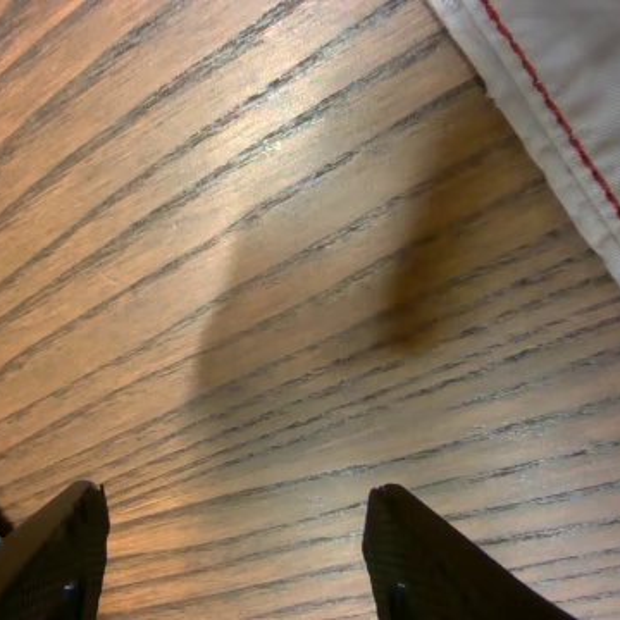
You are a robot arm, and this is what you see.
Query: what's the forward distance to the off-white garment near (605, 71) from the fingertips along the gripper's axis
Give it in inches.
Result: 0.9
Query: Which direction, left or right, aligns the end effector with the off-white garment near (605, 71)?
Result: right
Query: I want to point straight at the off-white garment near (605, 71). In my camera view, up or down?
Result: up
